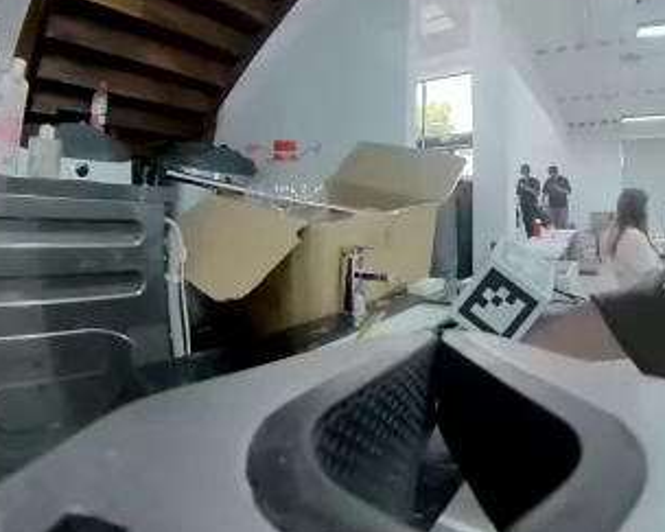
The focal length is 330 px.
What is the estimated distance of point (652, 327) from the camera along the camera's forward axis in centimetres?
19.9

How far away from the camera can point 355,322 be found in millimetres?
790

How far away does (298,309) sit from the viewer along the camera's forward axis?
2.844ft

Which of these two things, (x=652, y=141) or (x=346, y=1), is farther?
(x=652, y=141)

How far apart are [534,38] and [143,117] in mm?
3526

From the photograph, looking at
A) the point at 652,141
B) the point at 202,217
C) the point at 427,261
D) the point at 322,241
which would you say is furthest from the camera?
the point at 652,141

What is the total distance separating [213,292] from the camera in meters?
0.690

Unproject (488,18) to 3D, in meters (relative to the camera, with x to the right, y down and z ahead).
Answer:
(1.004, -1.681, 1.657)

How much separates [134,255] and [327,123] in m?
1.305

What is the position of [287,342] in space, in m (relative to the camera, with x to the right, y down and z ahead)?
(-0.090, 0.152, 0.695)

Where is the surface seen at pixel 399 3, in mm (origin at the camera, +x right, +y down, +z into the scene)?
(259, -1266, 1259)

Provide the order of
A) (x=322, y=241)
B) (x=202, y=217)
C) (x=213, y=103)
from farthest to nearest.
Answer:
(x=213, y=103) → (x=202, y=217) → (x=322, y=241)

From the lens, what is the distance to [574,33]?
206.7cm

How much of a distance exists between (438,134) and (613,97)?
2.859 meters

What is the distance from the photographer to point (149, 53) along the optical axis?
1678 mm

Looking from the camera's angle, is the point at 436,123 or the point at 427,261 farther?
the point at 436,123

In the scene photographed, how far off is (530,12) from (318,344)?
3075 millimetres

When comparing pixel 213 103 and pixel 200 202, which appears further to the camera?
pixel 213 103

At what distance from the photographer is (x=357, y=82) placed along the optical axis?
1.488 m

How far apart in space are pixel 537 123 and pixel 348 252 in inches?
215.75

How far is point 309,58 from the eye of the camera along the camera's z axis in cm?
170.5

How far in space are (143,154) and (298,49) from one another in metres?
1.362

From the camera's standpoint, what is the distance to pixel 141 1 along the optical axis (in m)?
1.367
